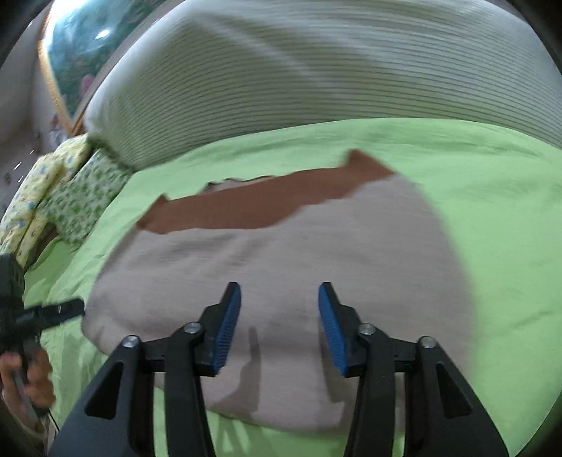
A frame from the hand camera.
<question>Tell me: the striped white headboard cushion at (316, 70) or point (372, 201), which is nearer the camera? Tell me briefly.</question>
<answer>Point (372, 201) is in front.</answer>
<question>Checking: how far is point (340, 156) from my camera right now? No need to be exact. Tell me briefly.</question>
<answer>Close to 28 cm.</answer>
<question>depth of point (241, 67)
No need to be exact. Tell me briefly.</question>
<answer>That's 27 cm.</answer>
<question>camera to point (182, 112) distance pls
No need to be exact. Tell me briefly.</question>
<answer>Estimated at 37 cm.</answer>
<question>Which object, point (160, 195) or point (445, 137), has more distance to the camera? Tell me briefly.</question>
<answer>point (160, 195)</answer>
<question>So how far away from us is point (312, 61) in this picture? No need to be exact. Tell me briefly.</question>
<answer>24 cm.</answer>
